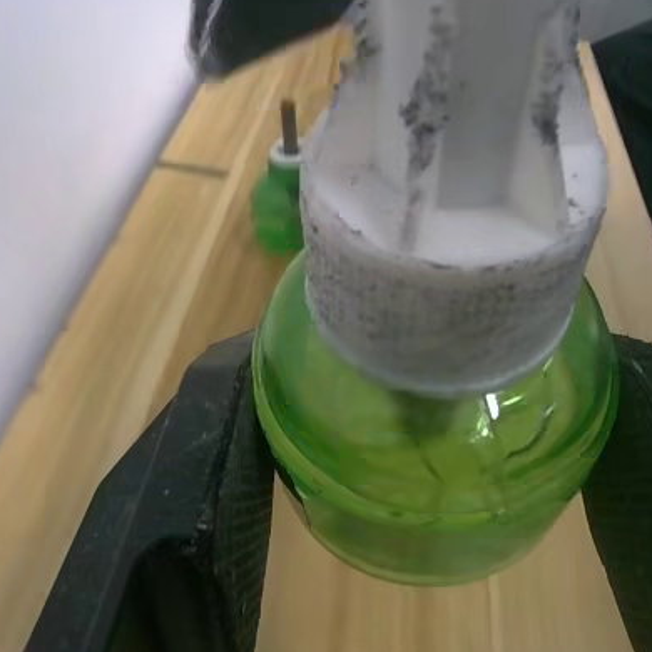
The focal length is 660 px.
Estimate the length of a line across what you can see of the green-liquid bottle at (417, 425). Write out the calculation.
Real size ≈ 3.8 cm
Edges: (258, 410), (602, 444)
Size in the image = √((602 − 258)² + (444 − 410)²) = 346 px
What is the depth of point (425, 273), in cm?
5.4
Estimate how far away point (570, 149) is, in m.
0.057
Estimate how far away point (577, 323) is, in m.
0.073
